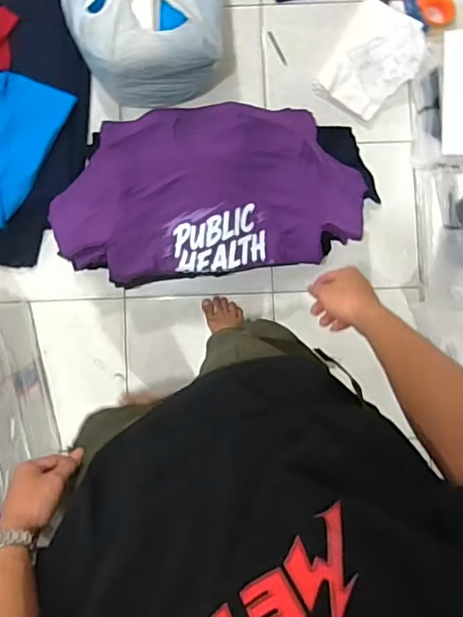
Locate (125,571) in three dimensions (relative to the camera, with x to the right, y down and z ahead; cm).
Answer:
(-6.8, 16.3, 36.3)

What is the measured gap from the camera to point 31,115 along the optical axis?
1241 mm

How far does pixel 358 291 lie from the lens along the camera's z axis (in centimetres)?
68.2

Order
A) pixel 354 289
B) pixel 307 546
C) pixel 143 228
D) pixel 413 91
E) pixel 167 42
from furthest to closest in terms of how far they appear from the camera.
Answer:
pixel 413 91 > pixel 143 228 > pixel 167 42 > pixel 354 289 > pixel 307 546

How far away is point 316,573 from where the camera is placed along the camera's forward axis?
25.9 centimetres

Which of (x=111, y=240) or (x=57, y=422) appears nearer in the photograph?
(x=111, y=240)

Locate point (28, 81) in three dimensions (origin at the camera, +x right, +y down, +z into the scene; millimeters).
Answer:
(-501, -558, 1217)

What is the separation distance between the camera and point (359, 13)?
4.254ft

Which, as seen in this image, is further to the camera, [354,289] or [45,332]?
[45,332]

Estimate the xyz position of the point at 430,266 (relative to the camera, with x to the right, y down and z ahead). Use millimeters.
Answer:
(486, -110, 1313)

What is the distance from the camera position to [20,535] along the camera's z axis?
0.589 metres

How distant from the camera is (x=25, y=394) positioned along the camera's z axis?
1242 mm

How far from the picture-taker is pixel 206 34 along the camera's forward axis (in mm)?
1013

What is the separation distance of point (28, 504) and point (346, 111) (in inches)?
44.93

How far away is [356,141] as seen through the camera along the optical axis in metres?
1.351

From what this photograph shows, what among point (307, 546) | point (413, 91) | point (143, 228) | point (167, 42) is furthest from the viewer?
point (413, 91)

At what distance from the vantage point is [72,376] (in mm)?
1406

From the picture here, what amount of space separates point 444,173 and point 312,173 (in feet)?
1.043

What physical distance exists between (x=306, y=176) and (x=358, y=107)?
29.3 cm

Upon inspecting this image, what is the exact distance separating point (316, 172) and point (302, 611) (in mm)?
1055

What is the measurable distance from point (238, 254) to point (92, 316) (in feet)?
1.505

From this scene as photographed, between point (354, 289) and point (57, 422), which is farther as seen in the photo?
point (57, 422)

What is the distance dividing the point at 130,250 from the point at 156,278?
9.2 centimetres
